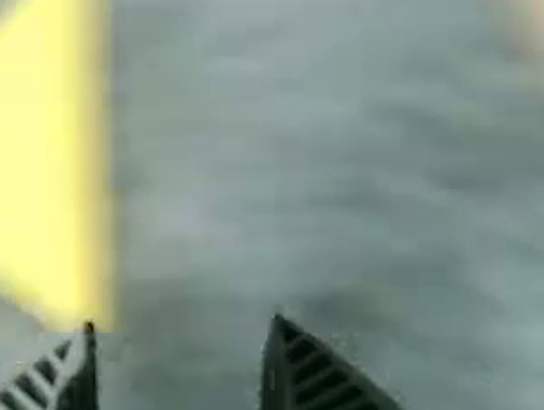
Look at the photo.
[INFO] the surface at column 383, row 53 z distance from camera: 0.159 metres.
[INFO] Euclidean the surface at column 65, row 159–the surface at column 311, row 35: 0.054 metres.
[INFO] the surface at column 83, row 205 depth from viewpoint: 0.153 metres.
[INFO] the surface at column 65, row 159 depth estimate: 0.157 metres.
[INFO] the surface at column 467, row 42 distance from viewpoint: 0.158 metres.
